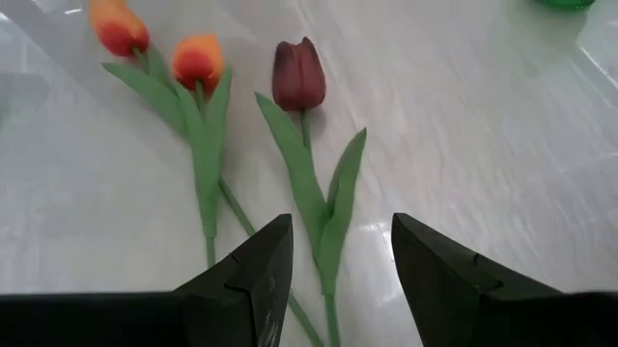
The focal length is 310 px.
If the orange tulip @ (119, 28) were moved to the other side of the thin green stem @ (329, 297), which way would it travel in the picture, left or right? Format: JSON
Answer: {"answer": "right"}
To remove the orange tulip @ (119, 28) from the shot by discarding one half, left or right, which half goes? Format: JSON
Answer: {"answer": "left"}
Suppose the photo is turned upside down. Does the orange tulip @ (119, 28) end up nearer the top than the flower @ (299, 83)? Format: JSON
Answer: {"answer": "no"}
